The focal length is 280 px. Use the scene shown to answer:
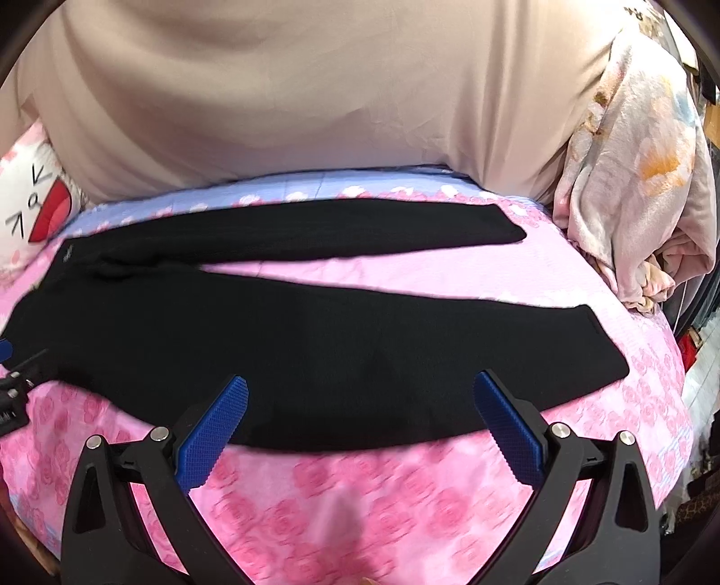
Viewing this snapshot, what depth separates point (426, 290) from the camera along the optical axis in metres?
0.290

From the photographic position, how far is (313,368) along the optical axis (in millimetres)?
208

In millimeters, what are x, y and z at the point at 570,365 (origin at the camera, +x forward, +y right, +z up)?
(207, 209, -71)

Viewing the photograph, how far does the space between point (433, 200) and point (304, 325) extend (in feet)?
1.183

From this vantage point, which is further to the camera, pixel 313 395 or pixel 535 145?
pixel 535 145

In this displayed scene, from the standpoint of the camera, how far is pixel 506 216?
430mm

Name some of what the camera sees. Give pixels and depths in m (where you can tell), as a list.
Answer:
- pants (315, 351): 0.219 m
- crumpled floral blanket (630, 179)

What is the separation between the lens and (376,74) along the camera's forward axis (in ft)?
1.125

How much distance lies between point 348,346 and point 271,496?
0.432 ft

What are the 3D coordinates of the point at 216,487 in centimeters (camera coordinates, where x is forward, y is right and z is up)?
(13.4, -9.3, -12.9)

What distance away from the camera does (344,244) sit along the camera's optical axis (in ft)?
1.078

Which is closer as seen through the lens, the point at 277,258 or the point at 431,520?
the point at 431,520

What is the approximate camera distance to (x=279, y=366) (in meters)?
0.207

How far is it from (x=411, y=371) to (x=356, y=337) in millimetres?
55

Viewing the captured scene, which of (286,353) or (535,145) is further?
(535,145)

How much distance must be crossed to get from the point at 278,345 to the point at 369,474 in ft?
0.408

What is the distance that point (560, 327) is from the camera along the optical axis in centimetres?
24.1

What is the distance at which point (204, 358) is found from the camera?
8.10 inches
